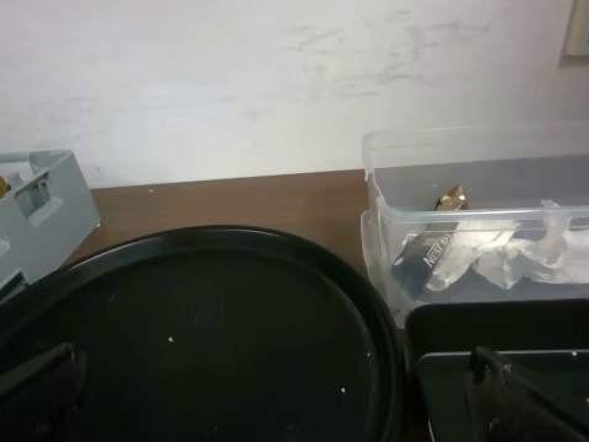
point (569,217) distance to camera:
27.4 cm
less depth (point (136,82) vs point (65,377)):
Point (65,377)
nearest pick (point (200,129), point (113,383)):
Point (113,383)
